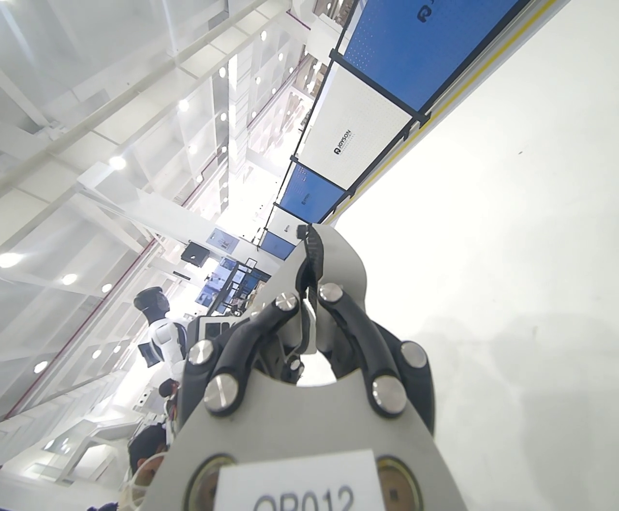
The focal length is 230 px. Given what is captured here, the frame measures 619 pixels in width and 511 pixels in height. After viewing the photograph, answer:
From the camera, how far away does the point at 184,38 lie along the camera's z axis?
16.115 ft

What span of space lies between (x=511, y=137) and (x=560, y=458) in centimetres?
27.0

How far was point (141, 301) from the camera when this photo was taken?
1.474 metres

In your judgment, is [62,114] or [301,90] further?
[301,90]

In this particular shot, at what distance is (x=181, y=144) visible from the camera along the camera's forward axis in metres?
5.836

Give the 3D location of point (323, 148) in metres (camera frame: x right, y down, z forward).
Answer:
(0.128, -1.205, 2.770)

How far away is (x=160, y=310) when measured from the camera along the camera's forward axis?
1494mm

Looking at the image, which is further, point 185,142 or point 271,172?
point 271,172

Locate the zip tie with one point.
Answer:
(302, 232)

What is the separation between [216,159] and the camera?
6.878 m

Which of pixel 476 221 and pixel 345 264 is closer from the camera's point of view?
pixel 345 264

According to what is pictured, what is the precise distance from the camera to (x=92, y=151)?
406.4 centimetres

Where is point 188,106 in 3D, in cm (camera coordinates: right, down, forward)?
(-315.1, -342.7, 538.7)

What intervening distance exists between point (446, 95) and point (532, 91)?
2.186 metres

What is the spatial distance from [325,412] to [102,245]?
731.9cm

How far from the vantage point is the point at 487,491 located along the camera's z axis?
12.0cm

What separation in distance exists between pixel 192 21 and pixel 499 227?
743.1 cm

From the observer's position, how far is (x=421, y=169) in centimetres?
38.3
